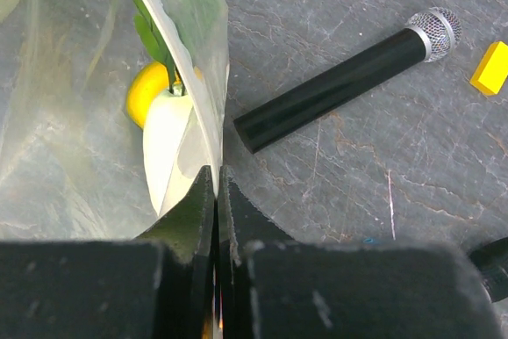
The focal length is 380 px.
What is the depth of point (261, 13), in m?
0.367
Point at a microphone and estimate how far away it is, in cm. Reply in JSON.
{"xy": [428, 38], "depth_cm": 33.9}
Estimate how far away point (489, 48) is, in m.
0.393
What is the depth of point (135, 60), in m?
0.350
